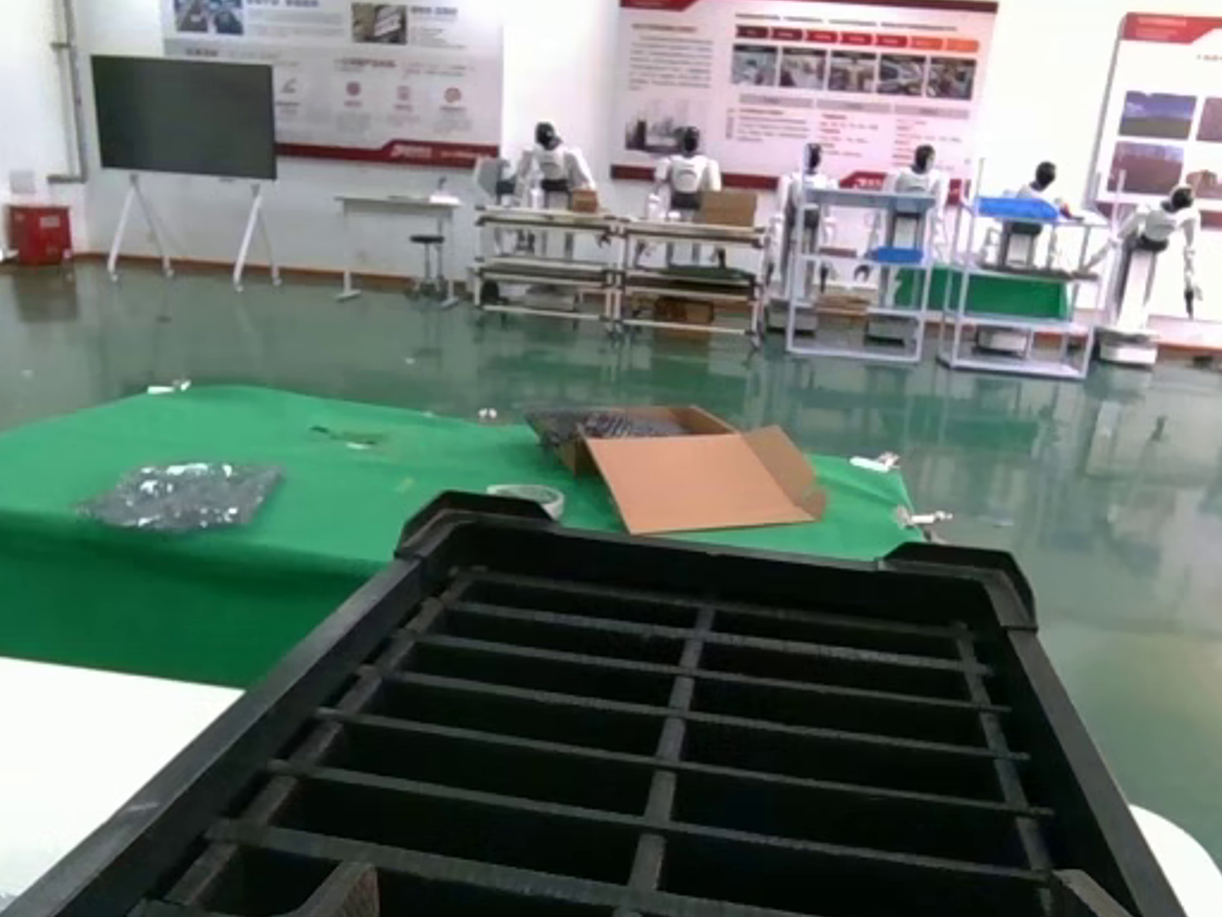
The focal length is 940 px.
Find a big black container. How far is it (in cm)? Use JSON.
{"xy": [671, 748], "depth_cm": 38.8}
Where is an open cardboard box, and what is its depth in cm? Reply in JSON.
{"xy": [688, 471], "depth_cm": 104.6}
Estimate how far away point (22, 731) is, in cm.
55.0
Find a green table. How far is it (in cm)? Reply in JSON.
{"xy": [32, 507], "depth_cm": 86.7}
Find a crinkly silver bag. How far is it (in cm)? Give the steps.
Position in the image: (184, 493)
Opposite edges: (91, 497), (268, 497)
Size in pixels = 268 - 91 = 177 px
Physical size ≈ 16.0 cm
Depth = focal length * physical size / size in pixels = 940 * 16.0 / 177 = 85.0 cm
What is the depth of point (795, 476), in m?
1.079
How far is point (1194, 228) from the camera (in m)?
5.768
